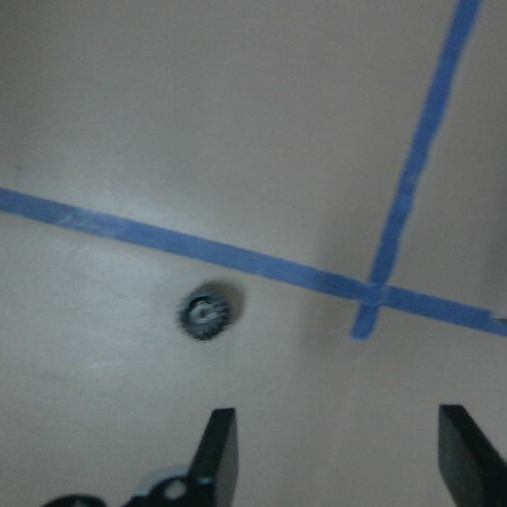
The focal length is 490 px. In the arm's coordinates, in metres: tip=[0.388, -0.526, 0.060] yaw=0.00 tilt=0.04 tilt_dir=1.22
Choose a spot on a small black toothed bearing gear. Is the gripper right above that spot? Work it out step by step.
Small black toothed bearing gear: at (205, 308)
Where the gripper would land: (324, 367)
Gap right in the picture ≈ -0.053 m
Gap up in the picture ≈ 0.029 m
Picture right, in the arm's axes = (cos(yaw), sin(yaw)) = (cos(0.00), sin(0.00)) = (1.000, 0.000)
Picture up, in the arm's axes = (-sin(yaw), cos(yaw)) = (0.000, 1.000)
Move = gap right × picture right + gap up × picture up = -0.053 × (1.000, 0.000) + 0.029 × (0.000, 1.000) = (-0.053, 0.029) m
Goal = tip + move = (0.388, -0.526) + (-0.053, 0.029) = (0.335, -0.497) m
Length of the move = √((-0.053)² + 0.029²) = 0.060 m
Lined up (within 0.02 m)? 0.060 ≥ 0.02, so no
